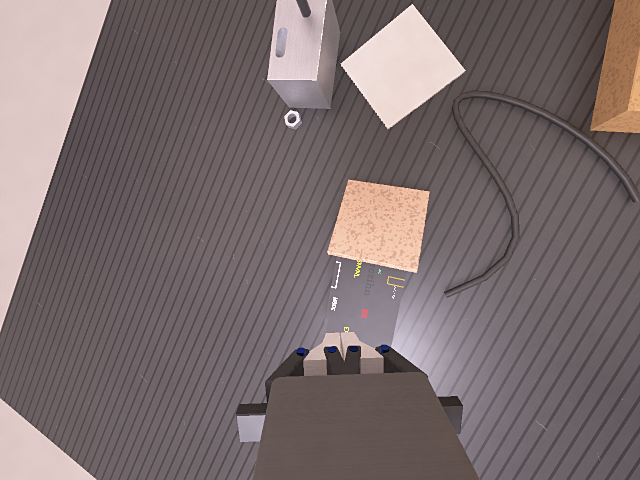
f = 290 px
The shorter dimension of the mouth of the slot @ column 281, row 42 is 0.01 m.
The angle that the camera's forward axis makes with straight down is 14°.
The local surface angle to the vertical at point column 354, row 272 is 90°.
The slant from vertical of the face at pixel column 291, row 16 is 90°.
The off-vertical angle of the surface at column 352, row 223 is 63°.
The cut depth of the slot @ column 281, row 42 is 0.01 m.
